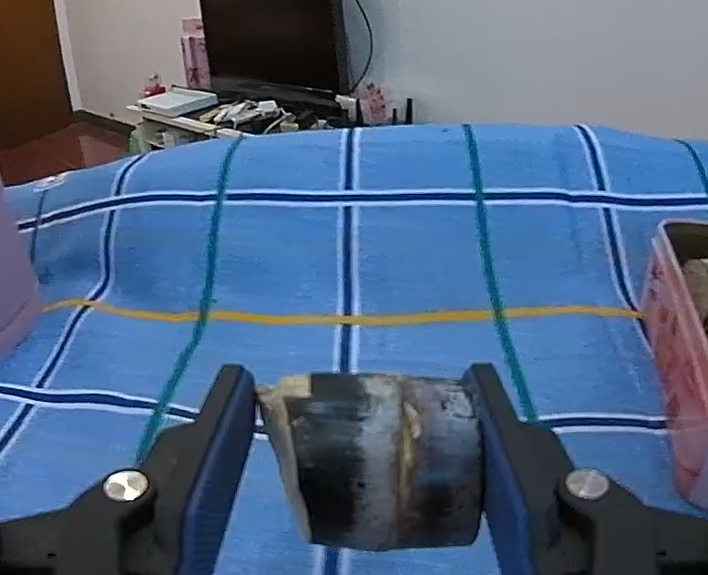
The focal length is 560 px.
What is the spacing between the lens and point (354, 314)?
29.5 centimetres

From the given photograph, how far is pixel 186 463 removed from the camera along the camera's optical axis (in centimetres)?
8.5

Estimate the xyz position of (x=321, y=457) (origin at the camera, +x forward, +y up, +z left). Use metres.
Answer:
(0.096, -0.030, 0.006)

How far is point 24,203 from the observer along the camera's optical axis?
37.7cm

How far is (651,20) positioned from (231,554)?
4.446 feet

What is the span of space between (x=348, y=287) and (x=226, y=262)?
7.4 cm

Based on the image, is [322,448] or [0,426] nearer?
[322,448]

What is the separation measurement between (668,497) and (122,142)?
3.81 meters

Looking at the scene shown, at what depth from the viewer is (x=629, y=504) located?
0.07 meters

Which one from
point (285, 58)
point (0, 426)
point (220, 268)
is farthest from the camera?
point (285, 58)

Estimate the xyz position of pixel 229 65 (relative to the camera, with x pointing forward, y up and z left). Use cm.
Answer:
(204.1, 87.1, 49.7)

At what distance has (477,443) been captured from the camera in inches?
3.88

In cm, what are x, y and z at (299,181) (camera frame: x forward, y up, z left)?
(33.8, 6.5, 3.4)

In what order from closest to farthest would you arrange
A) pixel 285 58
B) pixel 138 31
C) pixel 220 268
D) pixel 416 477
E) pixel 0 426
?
pixel 416 477
pixel 0 426
pixel 220 268
pixel 285 58
pixel 138 31

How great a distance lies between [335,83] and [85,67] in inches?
113.23

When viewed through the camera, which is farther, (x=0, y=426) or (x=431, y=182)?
(x=431, y=182)

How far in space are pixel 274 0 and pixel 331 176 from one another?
5.456 feet

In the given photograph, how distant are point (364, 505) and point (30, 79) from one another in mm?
4597

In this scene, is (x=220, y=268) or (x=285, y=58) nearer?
(x=220, y=268)

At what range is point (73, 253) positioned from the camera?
13.52 inches

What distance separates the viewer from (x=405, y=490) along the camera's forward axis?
94 mm

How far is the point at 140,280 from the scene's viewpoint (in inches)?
12.70

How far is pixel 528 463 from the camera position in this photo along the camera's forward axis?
0.09 m
